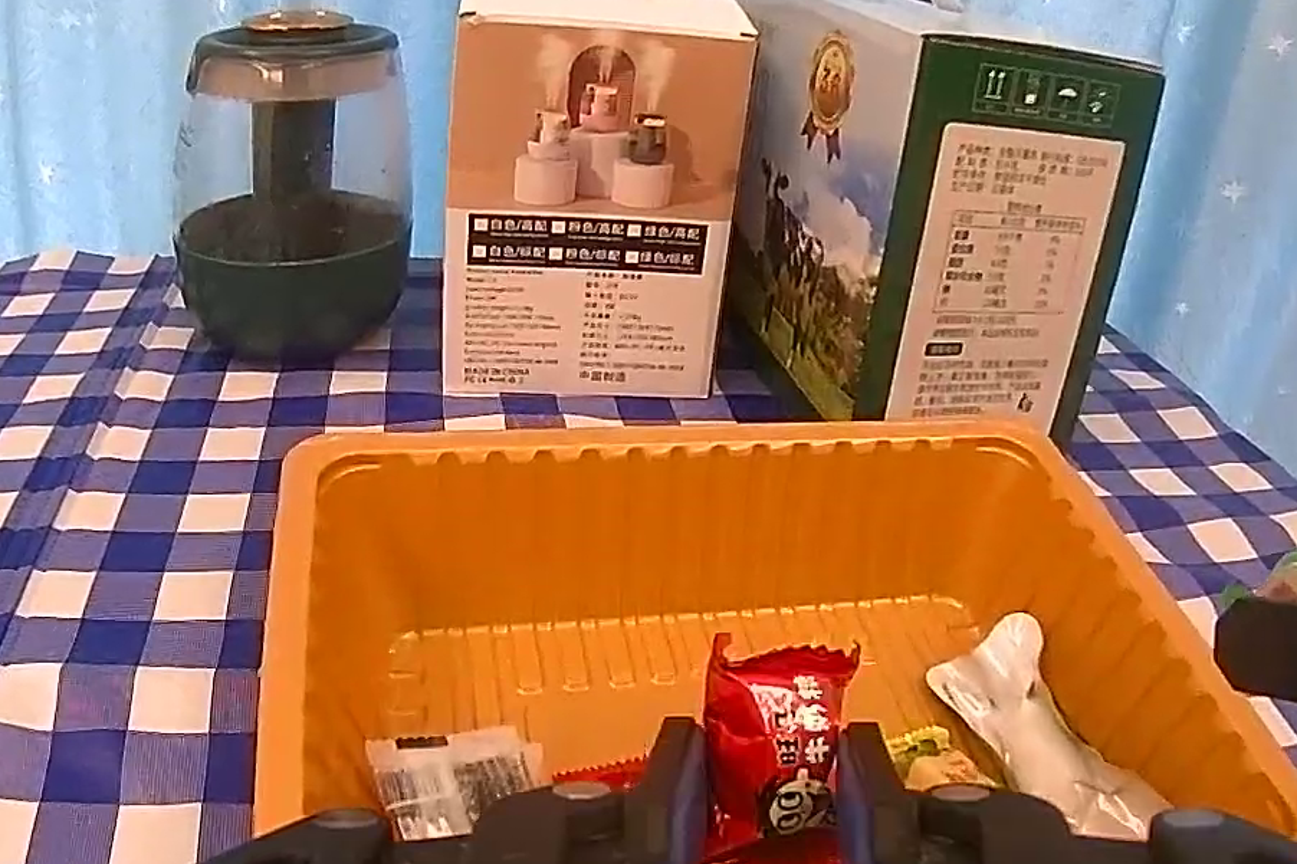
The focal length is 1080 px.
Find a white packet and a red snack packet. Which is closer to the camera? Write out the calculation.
White packet: pixel (433, 782), depth ≈ 26.6 cm
Red snack packet: pixel (770, 712), depth ≈ 15.3 cm
Depths: 15.3 < 26.6
Answer: red snack packet
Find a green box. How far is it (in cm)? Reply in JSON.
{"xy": [936, 167], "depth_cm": 41.8}
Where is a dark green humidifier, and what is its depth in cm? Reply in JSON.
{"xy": [289, 153], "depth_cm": 47.1}
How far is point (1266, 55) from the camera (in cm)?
73.3
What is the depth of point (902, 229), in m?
0.43
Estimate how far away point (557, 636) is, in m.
0.37
